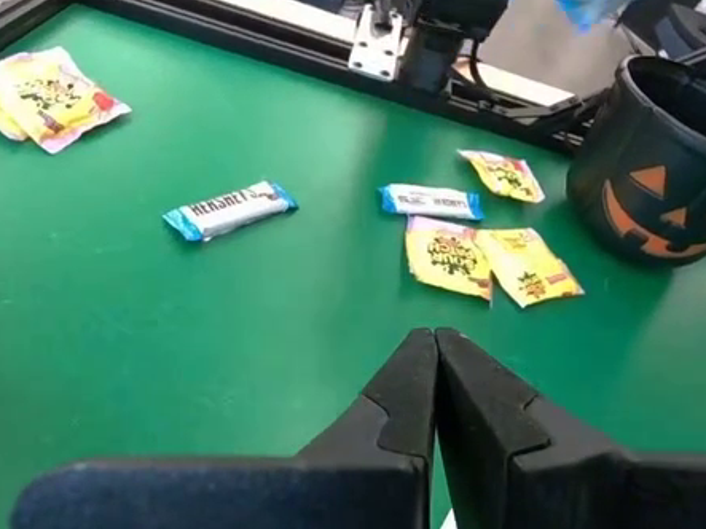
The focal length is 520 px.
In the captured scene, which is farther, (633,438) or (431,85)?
(431,85)

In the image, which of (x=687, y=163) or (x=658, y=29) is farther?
(x=658, y=29)

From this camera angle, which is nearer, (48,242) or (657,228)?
(48,242)

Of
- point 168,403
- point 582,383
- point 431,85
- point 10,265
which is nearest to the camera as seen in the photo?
point 168,403

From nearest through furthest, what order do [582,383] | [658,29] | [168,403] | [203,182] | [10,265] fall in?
[168,403], [10,265], [582,383], [203,182], [658,29]

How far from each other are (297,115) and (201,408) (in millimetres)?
306

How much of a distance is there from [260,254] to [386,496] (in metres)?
0.336

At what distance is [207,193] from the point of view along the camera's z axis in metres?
0.393

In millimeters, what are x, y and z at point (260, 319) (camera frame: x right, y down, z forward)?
(-57, 34, 327)

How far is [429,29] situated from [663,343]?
1.176ft

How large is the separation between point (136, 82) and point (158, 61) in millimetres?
46

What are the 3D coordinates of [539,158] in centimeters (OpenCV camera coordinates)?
(20.2, -11.5, 54.6)

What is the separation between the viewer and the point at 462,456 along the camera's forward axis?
0.258ft

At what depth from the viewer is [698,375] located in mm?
380

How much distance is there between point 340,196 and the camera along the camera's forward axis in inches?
16.76

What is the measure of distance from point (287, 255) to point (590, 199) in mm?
274

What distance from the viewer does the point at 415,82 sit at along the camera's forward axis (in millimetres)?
540

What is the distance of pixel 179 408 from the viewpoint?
0.278m

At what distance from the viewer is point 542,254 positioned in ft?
1.402

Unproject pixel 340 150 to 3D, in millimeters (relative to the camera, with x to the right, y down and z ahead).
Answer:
(-11, -103, 470)

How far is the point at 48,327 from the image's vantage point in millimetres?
293

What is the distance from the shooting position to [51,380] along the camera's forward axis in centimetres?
27.4

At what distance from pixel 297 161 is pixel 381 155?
0.274 feet
